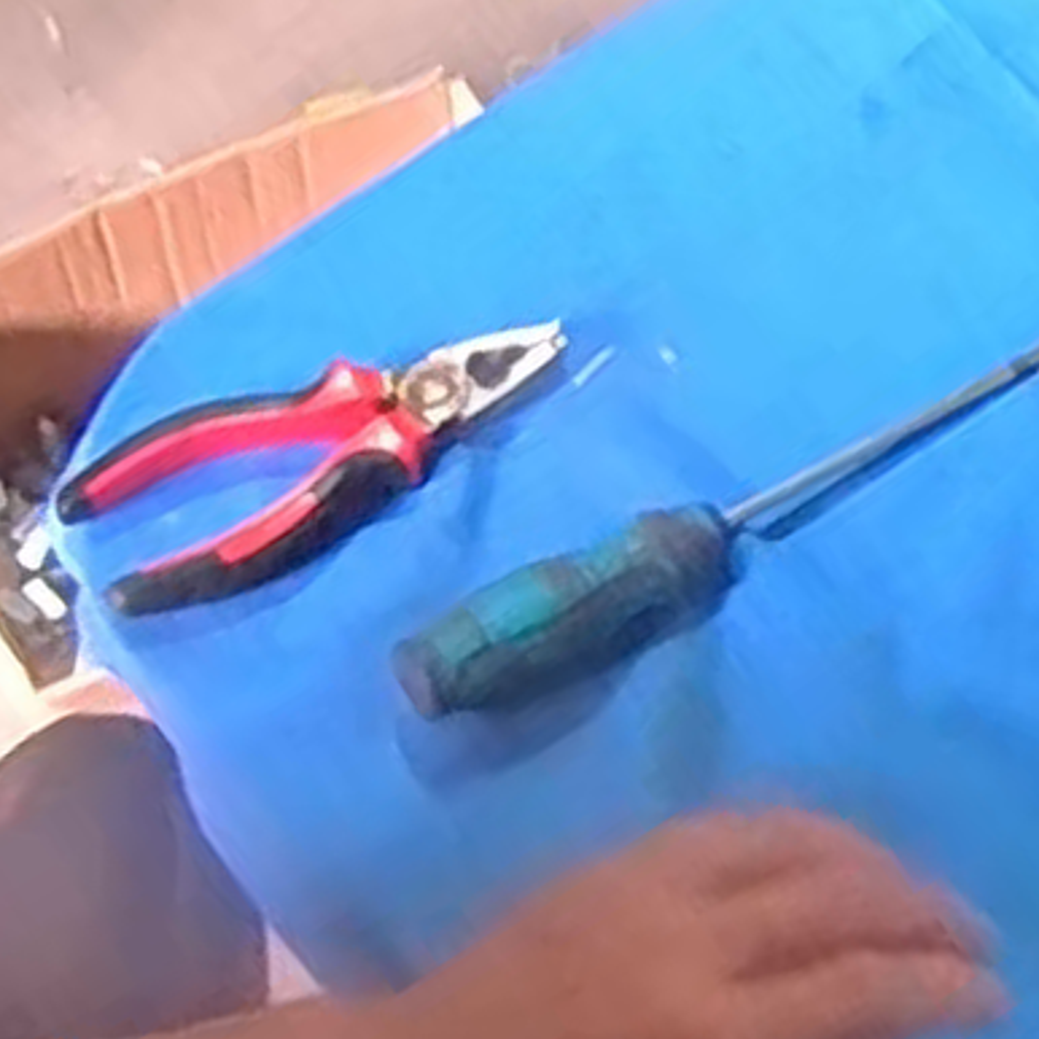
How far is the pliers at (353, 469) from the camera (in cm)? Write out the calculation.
Edge pixels: (66, 525), (562, 329)
Actual size across the view ~ 16.6 cm
Size in the image = sqrt((562 - 66)**2 + (525 - 329)**2) = 533 px
Focal length ~ 1840 px
Depth = focal length * actual size / size in the image = 1840 * 16.6 / 533 = 57.3 cm
